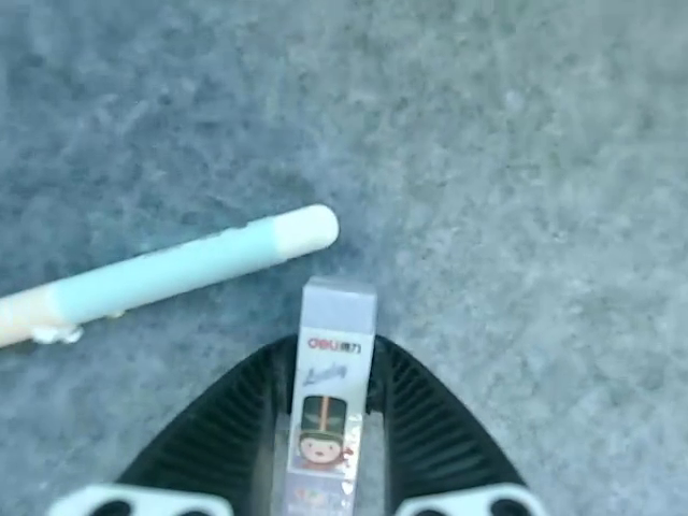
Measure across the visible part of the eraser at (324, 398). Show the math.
Actual size ≈ 1.6 cm
Opposite edges: (293, 395), (365, 402)
Apparent size = √((365 - 293)² + (402 - 395)²) = 72 px
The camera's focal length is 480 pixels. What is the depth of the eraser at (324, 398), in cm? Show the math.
Depth = focal length × actual size / apparent size = 480 × 1.6 / 72 = 10.7 cm
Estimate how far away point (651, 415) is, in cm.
14.0
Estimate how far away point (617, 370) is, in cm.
13.7
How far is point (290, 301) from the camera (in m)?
0.13
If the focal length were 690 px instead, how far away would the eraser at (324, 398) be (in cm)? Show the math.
Depth = focal length × actual size / apparent size = 690 × 1.6 / 72 = 15.3 cm
